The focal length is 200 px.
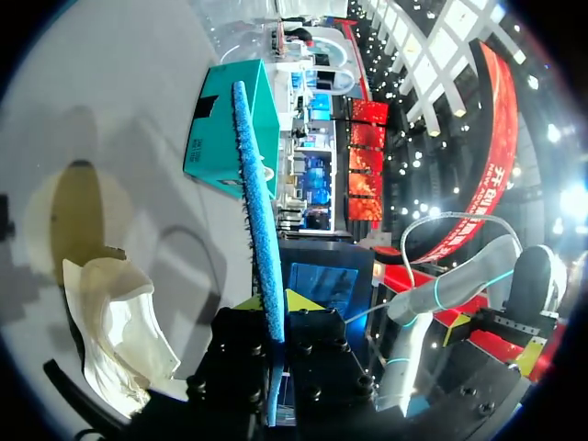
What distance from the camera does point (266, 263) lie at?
60 millimetres

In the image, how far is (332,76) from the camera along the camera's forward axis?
4634 mm

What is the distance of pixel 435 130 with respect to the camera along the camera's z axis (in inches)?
152.37

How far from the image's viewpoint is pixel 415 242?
5.052 m

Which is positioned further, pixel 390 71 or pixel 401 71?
pixel 390 71

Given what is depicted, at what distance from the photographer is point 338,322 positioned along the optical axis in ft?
0.228

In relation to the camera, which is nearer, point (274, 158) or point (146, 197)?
point (146, 197)

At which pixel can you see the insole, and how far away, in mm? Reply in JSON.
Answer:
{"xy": [256, 201], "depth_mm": 61}

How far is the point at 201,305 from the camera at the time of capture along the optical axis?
1.422 ft

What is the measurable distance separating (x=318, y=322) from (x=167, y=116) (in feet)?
1.253

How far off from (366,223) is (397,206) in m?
1.413

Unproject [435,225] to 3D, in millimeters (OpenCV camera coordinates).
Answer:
(4165, 157, 4316)

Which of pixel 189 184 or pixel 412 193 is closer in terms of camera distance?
pixel 189 184

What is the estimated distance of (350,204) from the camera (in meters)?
7.052

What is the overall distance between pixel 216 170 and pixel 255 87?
200mm

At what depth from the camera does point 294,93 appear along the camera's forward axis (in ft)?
15.605

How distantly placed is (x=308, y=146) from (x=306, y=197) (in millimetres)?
2019

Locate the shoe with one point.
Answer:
[114,331]

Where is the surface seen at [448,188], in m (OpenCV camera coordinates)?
(4.332, -0.839, 3.858)
